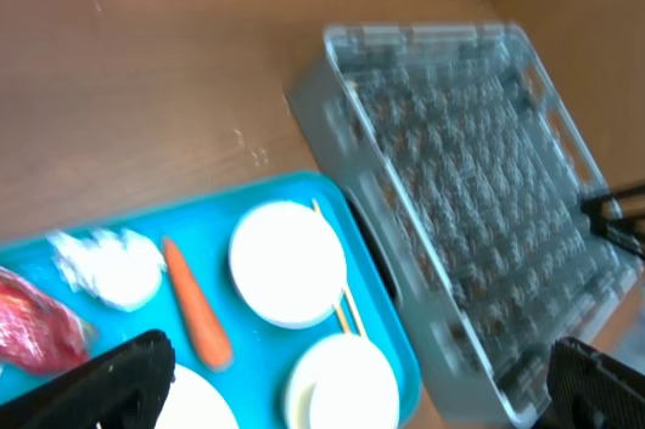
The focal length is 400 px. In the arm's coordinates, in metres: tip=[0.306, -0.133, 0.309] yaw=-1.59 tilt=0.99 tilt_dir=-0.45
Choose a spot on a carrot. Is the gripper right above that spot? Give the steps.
Carrot: pixel (209, 339)
Where the gripper would land: (160, 370)
Gap right in the image ≈ 0.031 m
Gap up in the image ≈ 0.027 m
Image right, in the arm's axes = (cos(yaw), sin(yaw)) = (cos(-1.59), sin(-1.59)) = (-0.019, -1.000)
Image up, in the arm's axes = (-sin(yaw), cos(yaw)) = (1.000, -0.019)
Move = gap right * image right + gap up * image up = 0.031 * (-0.019, -1.000) + 0.027 * (1.000, -0.019) = (0.026, -0.032) m
New position = tip + move = (0.306, -0.133) + (0.026, -0.032) = (0.332, -0.165) m
Length of the move = sqrt(0.026^2 + (-0.032)^2) = 0.041 m
Lined up (within 0.02 m)? 0.041 >= 0.02, so no
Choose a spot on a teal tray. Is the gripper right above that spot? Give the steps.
Teal tray: pixel (198, 221)
Where the gripper would land: (160, 370)
Gap right in the image ≈ 0.009 m
Gap up in the image ≈ 0.142 m
Image right, in the arm's axes = (cos(yaw), sin(yaw)) = (cos(-1.59), sin(-1.59)) = (-0.019, -1.000)
Image up, in the arm's axes = (-sin(yaw), cos(yaw)) = (1.000, -0.019)
Move = gap right * image right + gap up * image up = 0.009 * (-0.019, -1.000) + 0.142 * (1.000, -0.019) = (0.142, -0.012) m
New position = tip + move = (0.306, -0.133) + (0.142, -0.012) = (0.448, -0.145) m
Length of the move = sqrt(0.142^2 + (-0.012)^2) = 0.143 m
Lined up (within 0.02 m)? 0.143 >= 0.02, so no
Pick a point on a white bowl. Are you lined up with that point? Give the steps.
White bowl: pixel (289, 260)
Where the gripper would land: (160, 370)
Gap right in the image ≈ 0.093 m
Gap up in the image ≈ 0.105 m
Image right, in the arm's axes = (cos(yaw), sin(yaw)) = (cos(-1.59), sin(-1.59)) = (-0.019, -1.000)
Image up, in the arm's axes = (-sin(yaw), cos(yaw)) = (1.000, -0.019)
Move = gap right * image right + gap up * image up = 0.093 * (-0.019, -1.000) + 0.105 * (1.000, -0.019) = (0.103, -0.095) m
New position = tip + move = (0.306, -0.133) + (0.103, -0.095) = (0.409, -0.228) m
Length of the move = sqrt(0.103^2 + (-0.095)^2) = 0.140 m
Lined up (within 0.02 m)? 0.140 >= 0.02, so no
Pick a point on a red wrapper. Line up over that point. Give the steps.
Red wrapper: pixel (28, 333)
Where the gripper would land: (160, 370)
Gap right in the image ≈ -0.097 m
Gap up in the image ≈ 0.024 m
Image right, in the arm's axes = (cos(yaw), sin(yaw)) = (cos(-1.59), sin(-1.59)) = (-0.019, -1.000)
Image up, in the arm's axes = (-sin(yaw), cos(yaw)) = (1.000, -0.019)
Move = gap right * image right + gap up * image up = -0.097 * (-0.019, -1.000) + 0.024 * (1.000, -0.019) = (0.026, 0.097) m
New position = tip + move = (0.306, -0.133) + (0.026, 0.097) = (0.332, -0.036) m
Length of the move = sqrt(0.026^2 + 0.097^2) = 0.100 m
Already lined up (within 0.02 m)? 0.100 >= 0.02, so no
